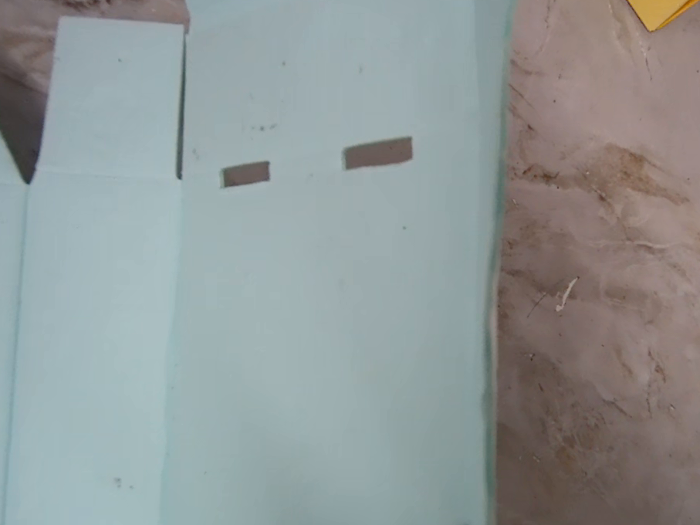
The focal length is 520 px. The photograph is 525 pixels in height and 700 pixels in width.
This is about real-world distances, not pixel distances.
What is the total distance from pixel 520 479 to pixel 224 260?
5.41 inches

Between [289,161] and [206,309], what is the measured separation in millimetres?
44

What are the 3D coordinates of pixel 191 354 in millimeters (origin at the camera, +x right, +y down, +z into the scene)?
(-40, 23, 154)

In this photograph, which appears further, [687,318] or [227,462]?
[687,318]

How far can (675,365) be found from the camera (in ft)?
0.723

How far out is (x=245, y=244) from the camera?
145 millimetres

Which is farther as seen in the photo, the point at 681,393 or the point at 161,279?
the point at 681,393

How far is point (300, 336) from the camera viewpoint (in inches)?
5.09

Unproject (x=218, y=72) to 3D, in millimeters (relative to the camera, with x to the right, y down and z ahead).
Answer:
(-35, -50, 161)

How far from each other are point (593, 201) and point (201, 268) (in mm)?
173

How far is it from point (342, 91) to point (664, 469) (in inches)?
8.13

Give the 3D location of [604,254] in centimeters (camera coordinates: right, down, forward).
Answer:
(11.9, -0.4, 22.5)

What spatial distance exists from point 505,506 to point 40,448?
150 mm

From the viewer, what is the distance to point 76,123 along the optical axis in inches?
6.92

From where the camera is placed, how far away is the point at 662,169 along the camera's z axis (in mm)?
242

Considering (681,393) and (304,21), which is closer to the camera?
(304,21)

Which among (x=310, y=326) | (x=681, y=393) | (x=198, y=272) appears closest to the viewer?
(x=310, y=326)

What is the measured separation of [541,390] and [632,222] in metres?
0.093

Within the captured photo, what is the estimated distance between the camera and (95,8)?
0.672 ft

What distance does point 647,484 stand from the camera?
0.207 m

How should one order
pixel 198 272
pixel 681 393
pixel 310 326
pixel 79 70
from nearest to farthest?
pixel 310 326 < pixel 198 272 < pixel 79 70 < pixel 681 393

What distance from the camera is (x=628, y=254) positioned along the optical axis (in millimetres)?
227

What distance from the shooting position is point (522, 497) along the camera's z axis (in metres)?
0.196
